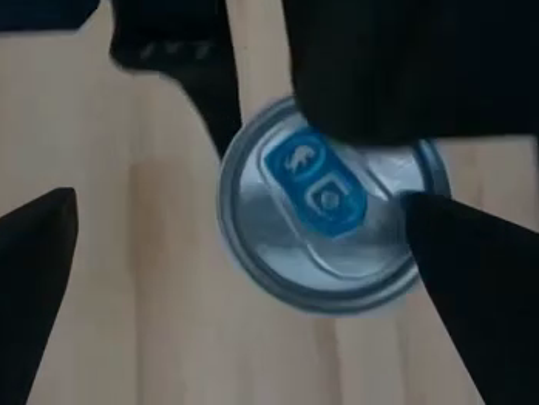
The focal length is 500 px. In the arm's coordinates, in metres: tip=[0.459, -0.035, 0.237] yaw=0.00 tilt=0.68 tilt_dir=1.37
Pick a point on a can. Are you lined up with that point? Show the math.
Can: pixel (309, 189)
Where the gripper would land if lowered straight down: (250, 223)
Offset right in the image: about 0.012 m
Offset up in the image: about 0.007 m
Image right, in the arm's axes = (cos(yaw), sin(yaw)) = (cos(0.00), sin(0.00)) = (1.000, 0.000)
Image up, in the arm's axes = (-sin(yaw), cos(yaw)) = (0.000, 1.000)
Move = offset right * image right + offset up * image up = 0.012 * (1.000, 0.000) + 0.007 * (0.000, 1.000) = (0.012, 0.007) m
Target = tip + move = (0.459, -0.035) + (0.012, 0.007) = (0.471, -0.028) m
Distance to move = sqrt(0.012^2 + 0.007^2) = 0.014 m
Lined up (within 0.02 m)? 0.014 < 0.02, so yes
